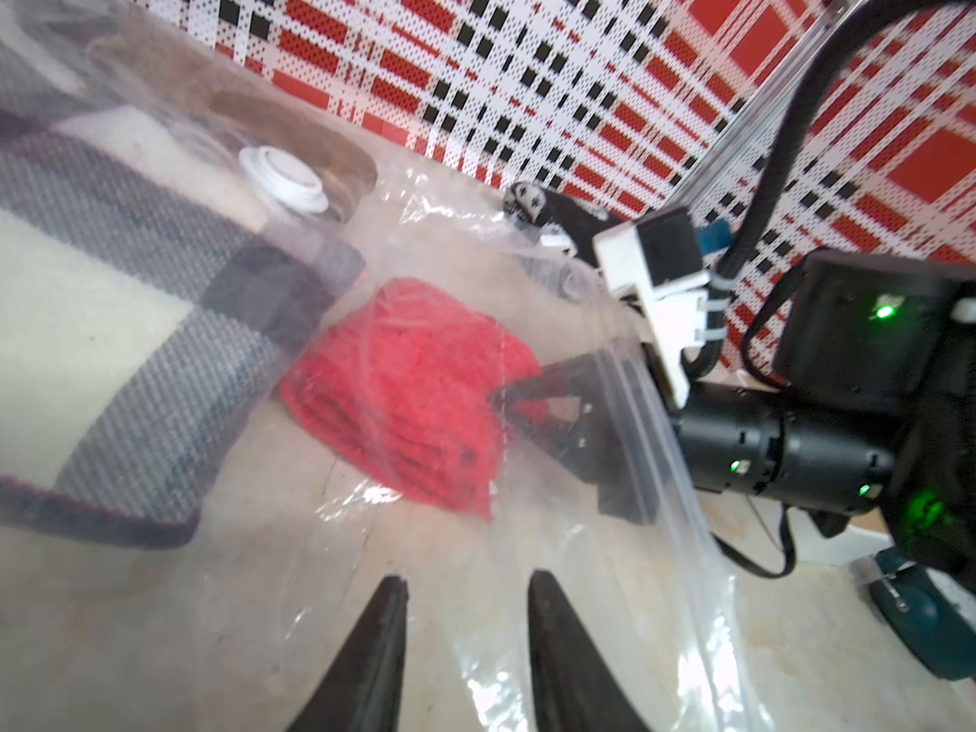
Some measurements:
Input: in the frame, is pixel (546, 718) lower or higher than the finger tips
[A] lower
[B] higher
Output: [A] lower
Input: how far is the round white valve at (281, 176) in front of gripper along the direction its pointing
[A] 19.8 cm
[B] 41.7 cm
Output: [A] 19.8 cm
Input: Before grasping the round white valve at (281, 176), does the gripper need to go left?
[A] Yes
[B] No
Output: [A] Yes
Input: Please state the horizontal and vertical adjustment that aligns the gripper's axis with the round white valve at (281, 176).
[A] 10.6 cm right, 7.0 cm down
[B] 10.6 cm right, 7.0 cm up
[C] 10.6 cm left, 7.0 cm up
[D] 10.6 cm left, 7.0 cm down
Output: [C] 10.6 cm left, 7.0 cm up
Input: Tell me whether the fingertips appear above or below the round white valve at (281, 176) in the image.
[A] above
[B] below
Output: [B] below
